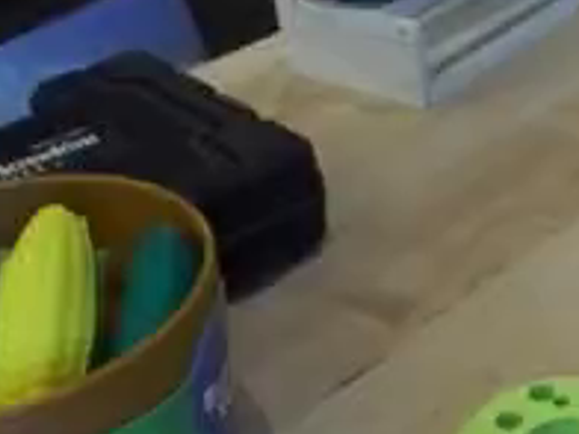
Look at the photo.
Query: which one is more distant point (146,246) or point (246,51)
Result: My answer is point (246,51).
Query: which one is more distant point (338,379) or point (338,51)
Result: My answer is point (338,51).
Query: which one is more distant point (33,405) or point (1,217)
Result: My answer is point (1,217).
